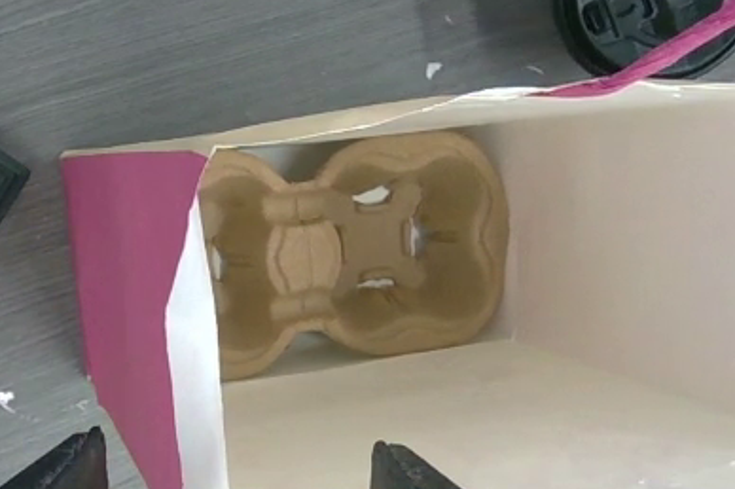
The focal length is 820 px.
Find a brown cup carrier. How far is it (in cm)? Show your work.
Position in the image: (358, 256)
Edges: (346, 149), (373, 354)
Apparent span = √((373 - 346)² + (354 - 149)²) = 207 px
Physical span ≈ 10.1 cm
Depth = focal length · physical span / apparent span = 820 · 10.1 / 207 = 40.0 cm
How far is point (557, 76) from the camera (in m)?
0.46
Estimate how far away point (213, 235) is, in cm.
38.6
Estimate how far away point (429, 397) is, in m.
0.35
